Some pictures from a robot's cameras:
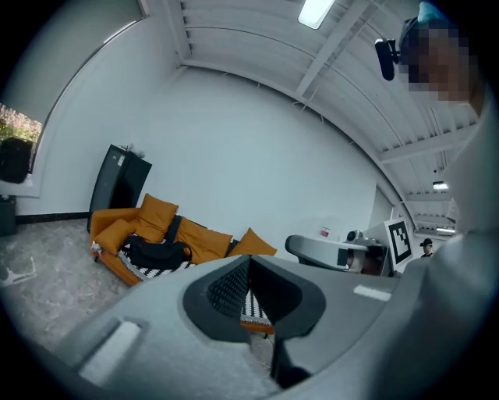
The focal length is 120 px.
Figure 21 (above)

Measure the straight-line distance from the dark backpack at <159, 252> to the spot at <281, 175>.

Around 1.42 m

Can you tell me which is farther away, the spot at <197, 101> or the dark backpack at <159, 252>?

The spot at <197, 101>

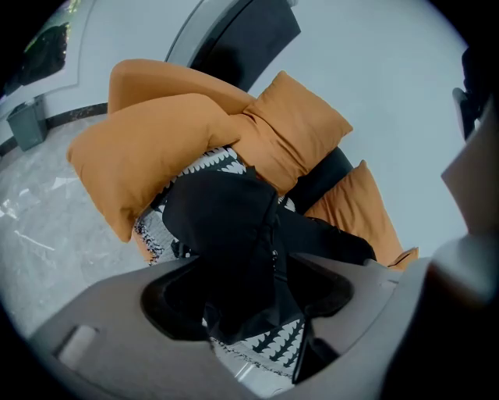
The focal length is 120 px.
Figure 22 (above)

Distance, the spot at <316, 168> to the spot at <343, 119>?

Around 0.23 m

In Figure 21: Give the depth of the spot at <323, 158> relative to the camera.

Around 1.49 m

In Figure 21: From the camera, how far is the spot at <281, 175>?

Around 1.39 m

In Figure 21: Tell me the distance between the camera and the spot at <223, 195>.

Around 1.28 m

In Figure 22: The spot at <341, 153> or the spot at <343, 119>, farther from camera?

The spot at <341, 153>

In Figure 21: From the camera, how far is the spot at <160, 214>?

Around 1.01 m

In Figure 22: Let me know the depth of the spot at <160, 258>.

Around 0.15 m

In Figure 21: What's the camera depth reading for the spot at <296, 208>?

Around 1.39 m

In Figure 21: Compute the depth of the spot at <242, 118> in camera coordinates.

Around 1.35 m

